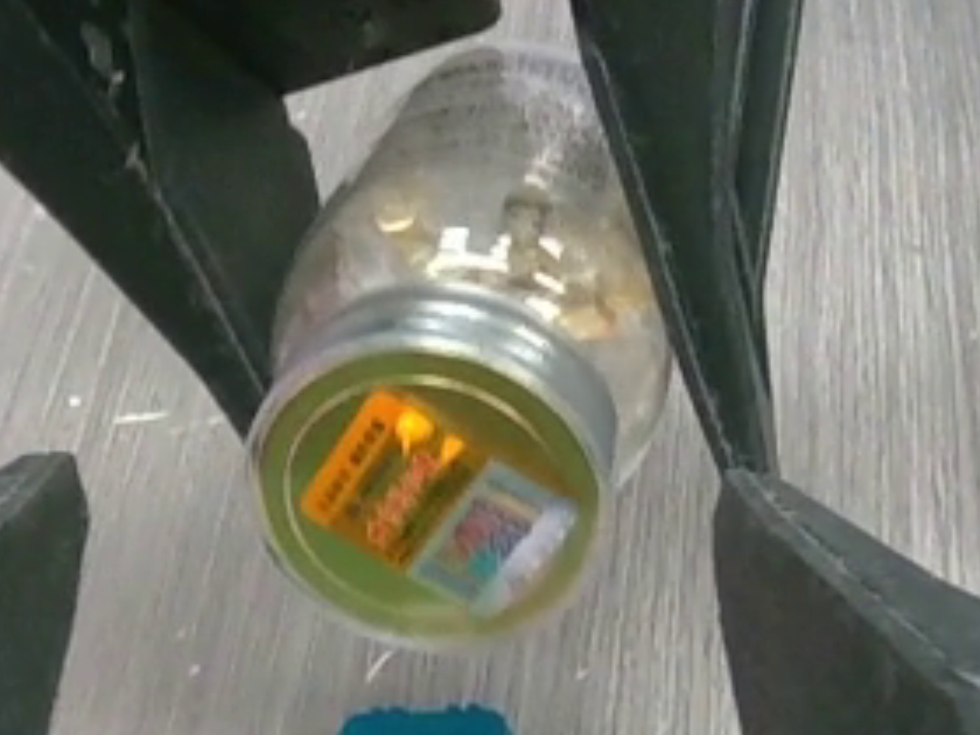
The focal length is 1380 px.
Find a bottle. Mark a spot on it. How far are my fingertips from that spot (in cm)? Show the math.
Where the fingertips would meet: pixel (393, 491), depth: about 14.9 cm
Bottle: pixel (470, 344), depth: about 13.8 cm
Ahead = object depth - fingertip depth = 13.8 - 14.9 = -1.1 cm
Right of the fingertips: about 0.8 cm
Down from the fingertips: about -1.6 cm
Straight-line distance = sqrt(ahead^2 + right^2 + down^2) = sqrt((-1.1)^2 + 0.8^2 + (-1.6)^2) = 2.1 cm
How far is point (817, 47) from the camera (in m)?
0.42
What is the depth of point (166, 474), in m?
0.40
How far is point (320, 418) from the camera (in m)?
0.14
